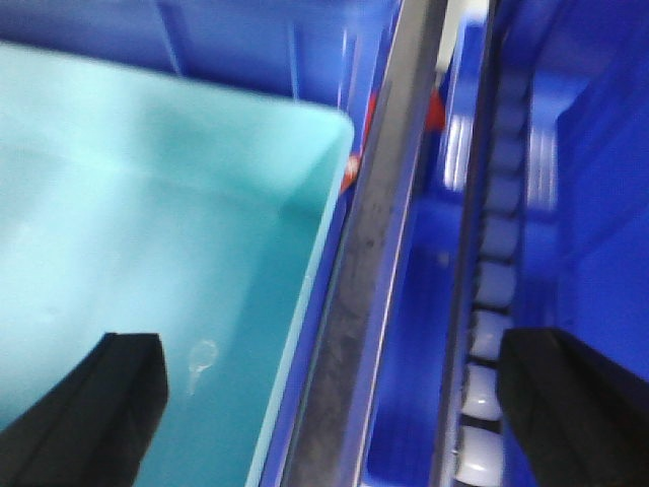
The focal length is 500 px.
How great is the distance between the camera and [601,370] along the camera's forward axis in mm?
88

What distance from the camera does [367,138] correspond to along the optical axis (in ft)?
1.11

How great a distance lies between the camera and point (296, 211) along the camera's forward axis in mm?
342

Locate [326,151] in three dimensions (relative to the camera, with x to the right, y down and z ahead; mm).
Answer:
(1, -45, 296)

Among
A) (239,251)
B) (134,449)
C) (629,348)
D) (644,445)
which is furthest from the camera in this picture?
(239,251)

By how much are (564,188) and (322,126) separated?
0.21m

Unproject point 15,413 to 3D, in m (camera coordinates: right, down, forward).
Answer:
(-0.171, 0.104, 0.280)

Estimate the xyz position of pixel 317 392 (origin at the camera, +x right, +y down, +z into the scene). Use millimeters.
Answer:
(-3, 89, 270)

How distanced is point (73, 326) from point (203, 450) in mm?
108

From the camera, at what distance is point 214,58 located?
10.80 inches

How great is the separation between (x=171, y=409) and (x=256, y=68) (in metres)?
0.20

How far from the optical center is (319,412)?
0.870ft

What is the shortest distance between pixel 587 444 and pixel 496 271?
28.3cm

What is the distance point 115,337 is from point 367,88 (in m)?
0.21

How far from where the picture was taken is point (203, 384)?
289 mm

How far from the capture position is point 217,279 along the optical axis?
0.32 meters

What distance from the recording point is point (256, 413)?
0.29m

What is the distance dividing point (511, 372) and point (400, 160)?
24.9 centimetres

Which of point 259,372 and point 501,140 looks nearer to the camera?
point 259,372

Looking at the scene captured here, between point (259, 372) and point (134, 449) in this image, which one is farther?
point (259, 372)

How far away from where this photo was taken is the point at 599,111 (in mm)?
357

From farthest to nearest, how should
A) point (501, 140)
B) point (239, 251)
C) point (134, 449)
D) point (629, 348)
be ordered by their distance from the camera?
point (501, 140) → point (239, 251) → point (629, 348) → point (134, 449)

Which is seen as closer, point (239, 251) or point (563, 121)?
point (239, 251)
